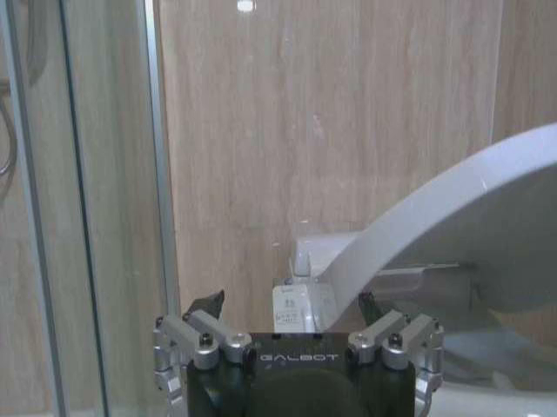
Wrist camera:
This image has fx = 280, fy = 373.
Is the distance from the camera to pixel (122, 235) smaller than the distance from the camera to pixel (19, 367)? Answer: Yes.
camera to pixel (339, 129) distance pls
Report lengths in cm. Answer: 88.1
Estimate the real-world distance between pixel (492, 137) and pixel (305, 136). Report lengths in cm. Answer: 61.6
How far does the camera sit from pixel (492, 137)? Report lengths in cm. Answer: 91.7
